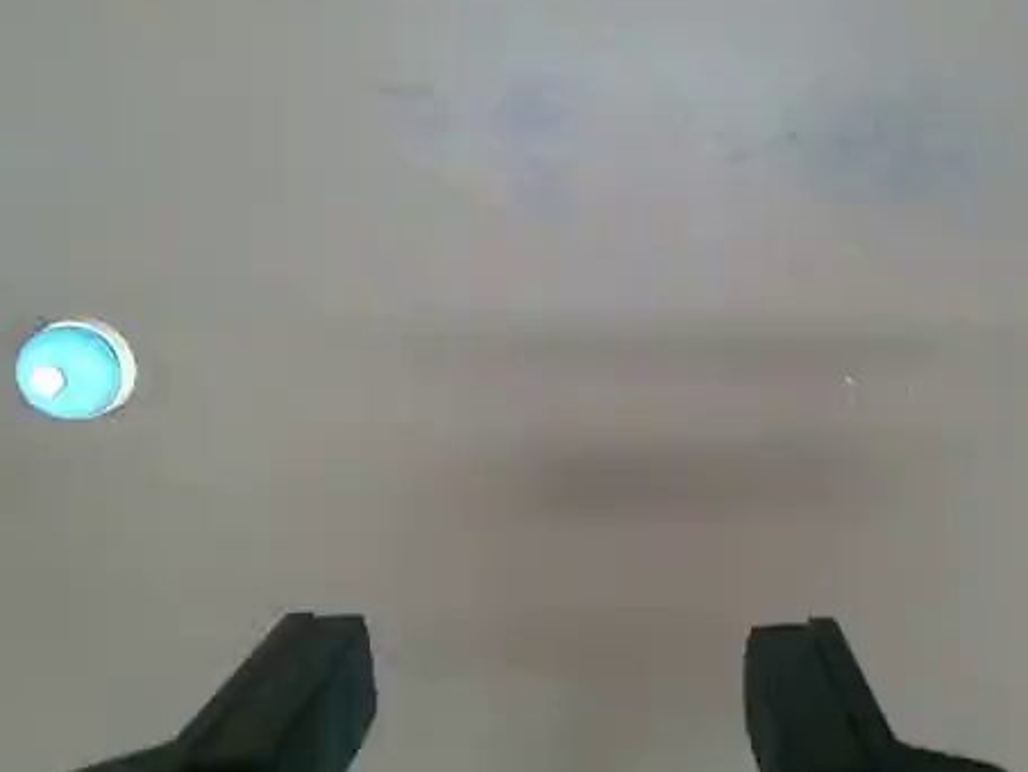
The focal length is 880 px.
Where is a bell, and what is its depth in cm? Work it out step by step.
Location: (76, 371)
Edges: (76, 321), (76, 418)
Span in the image = 418 - 321 = 97 px
Real span: about 6.1 cm
Distance = focal length * real span / span in the image = 880 * 6.1 / 97 = 55.3 cm
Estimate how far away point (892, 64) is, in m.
0.52
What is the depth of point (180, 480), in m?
0.58
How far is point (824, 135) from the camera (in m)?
0.53
